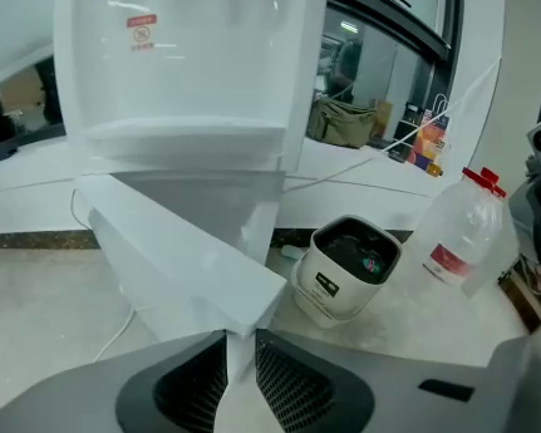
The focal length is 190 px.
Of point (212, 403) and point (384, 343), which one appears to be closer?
point (212, 403)

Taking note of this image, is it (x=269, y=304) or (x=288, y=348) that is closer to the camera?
(x=288, y=348)

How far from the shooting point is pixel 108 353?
0.278 metres

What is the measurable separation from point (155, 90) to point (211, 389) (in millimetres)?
285

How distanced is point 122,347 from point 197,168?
463 mm

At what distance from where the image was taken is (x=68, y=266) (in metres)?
0.421

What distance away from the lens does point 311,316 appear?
49.0cm

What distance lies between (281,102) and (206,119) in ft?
0.306

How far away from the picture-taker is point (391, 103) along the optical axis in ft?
3.343

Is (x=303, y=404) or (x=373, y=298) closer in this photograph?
(x=303, y=404)

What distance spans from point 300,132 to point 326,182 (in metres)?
0.436

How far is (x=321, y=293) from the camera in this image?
17.33 inches

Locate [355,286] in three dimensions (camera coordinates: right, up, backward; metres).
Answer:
(0.181, -0.142, -0.369)

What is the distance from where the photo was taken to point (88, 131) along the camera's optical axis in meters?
0.151

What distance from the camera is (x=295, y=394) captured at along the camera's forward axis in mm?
62

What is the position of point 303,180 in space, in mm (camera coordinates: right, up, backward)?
(106, 118, -615)

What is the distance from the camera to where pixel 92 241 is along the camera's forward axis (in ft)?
1.645

